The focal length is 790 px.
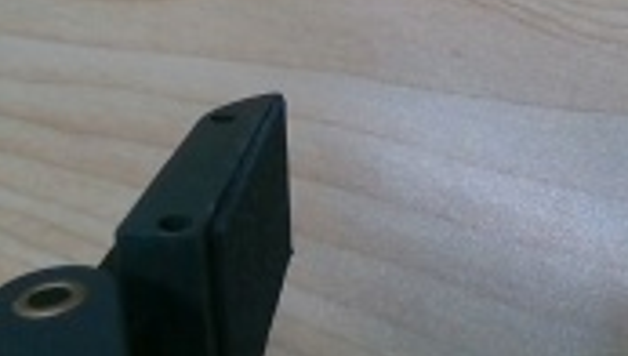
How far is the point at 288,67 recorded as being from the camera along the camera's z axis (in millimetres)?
149

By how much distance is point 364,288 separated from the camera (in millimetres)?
127

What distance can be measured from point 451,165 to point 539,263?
2.2cm

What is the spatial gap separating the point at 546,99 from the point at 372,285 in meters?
0.044

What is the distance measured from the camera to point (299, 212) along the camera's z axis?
0.445 feet

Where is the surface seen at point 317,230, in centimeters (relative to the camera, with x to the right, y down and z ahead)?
(0.1, 0.9, 13.3)

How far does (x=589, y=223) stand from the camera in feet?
0.406

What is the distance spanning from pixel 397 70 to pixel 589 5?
3.8 centimetres

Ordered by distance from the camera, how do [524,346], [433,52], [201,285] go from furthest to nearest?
[433,52], [524,346], [201,285]

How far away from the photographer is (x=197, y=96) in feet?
0.493

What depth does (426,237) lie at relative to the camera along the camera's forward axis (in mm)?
129

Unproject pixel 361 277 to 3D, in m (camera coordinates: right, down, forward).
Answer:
(0.008, 0.016, 0.128)

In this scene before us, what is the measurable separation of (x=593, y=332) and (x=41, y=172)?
10.0cm

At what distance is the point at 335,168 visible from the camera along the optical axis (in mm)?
138

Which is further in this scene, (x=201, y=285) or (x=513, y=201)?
(x=513, y=201)

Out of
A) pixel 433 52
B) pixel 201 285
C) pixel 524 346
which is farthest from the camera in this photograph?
pixel 433 52

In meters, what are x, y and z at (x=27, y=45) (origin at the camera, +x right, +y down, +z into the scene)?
(-0.056, -0.027, 0.164)

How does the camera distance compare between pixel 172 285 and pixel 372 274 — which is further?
pixel 372 274

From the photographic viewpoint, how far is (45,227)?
0.145m

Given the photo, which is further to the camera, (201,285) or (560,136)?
(560,136)

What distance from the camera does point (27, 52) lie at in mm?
164

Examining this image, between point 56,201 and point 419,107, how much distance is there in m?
0.066

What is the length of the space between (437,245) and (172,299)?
63 millimetres
